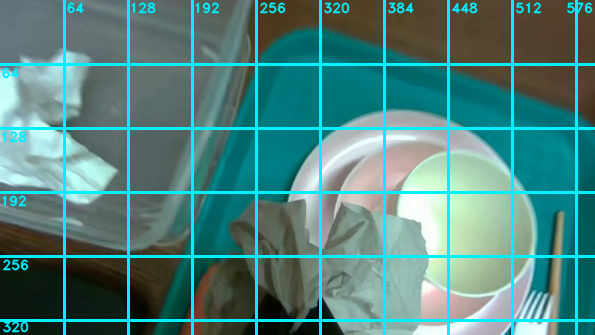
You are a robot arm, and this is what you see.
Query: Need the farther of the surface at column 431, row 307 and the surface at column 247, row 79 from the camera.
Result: The surface at column 247, row 79.
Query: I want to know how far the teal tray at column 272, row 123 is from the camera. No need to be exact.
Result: About 287mm.
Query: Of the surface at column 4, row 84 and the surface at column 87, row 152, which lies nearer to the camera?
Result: The surface at column 4, row 84.
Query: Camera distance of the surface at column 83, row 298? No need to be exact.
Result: About 241mm.
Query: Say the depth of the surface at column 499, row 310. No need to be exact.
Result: About 249mm.
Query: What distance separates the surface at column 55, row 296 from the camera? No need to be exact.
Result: About 239mm.
